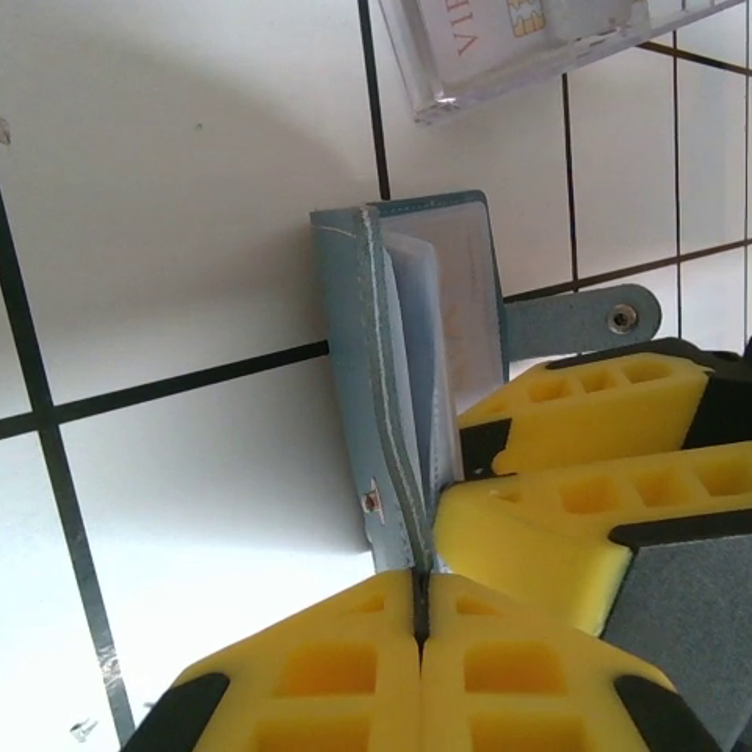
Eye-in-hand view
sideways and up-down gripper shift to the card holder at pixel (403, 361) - Left by 0.003 meters, then up by 0.035 meters.
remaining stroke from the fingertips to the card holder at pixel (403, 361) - 0.011 meters.
